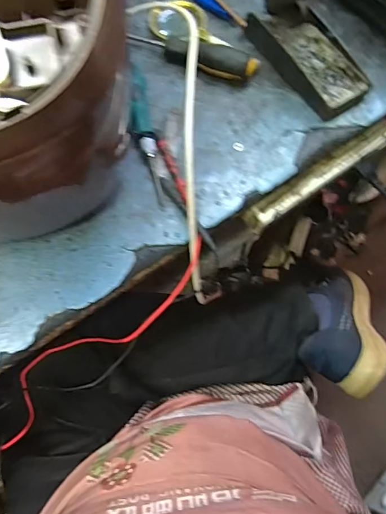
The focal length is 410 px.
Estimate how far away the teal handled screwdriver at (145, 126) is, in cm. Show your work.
Edge pixels: (132, 62), (160, 206)
Actual size across the view ≈ 16.3 cm
Size in pixels = √((160 − 132)² + (206 − 62)²) = 147 px
Depth = focal length × actual size ÷ size in pixels = 410 × 16.3 ÷ 147 = 45.5 cm
